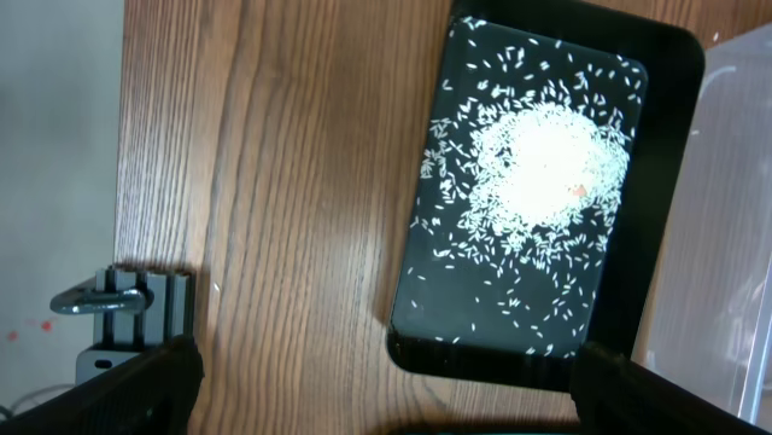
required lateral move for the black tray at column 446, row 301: Right
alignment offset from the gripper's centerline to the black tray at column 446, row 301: Right by 5 centimetres; down by 12 centimetres
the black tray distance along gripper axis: 18 centimetres
